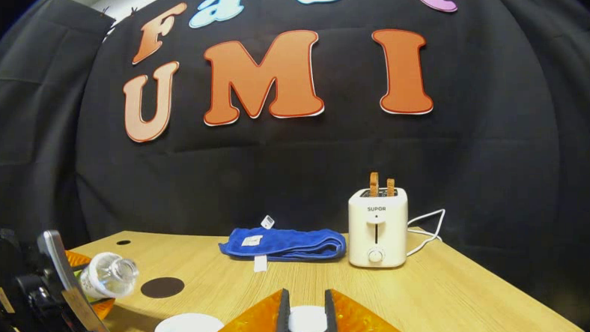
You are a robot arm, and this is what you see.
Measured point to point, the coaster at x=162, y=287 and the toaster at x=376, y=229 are 17.0 inches apart.
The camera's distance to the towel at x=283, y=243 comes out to 21.4 inches.
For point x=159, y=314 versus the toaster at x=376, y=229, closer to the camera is point x=159, y=314.
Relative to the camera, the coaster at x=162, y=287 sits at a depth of 13.9 inches.
